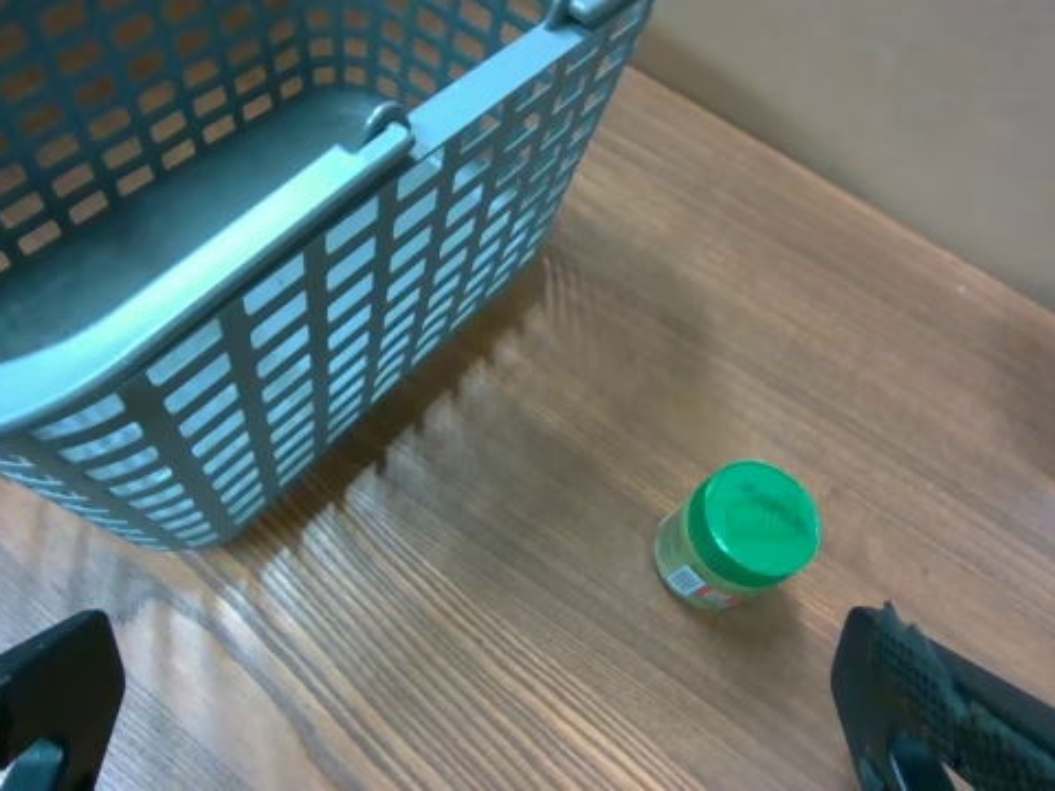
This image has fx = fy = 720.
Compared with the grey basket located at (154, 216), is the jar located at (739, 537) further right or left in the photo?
right
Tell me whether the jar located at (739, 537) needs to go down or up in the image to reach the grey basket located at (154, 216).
up
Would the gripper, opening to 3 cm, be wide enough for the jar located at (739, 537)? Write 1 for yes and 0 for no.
0
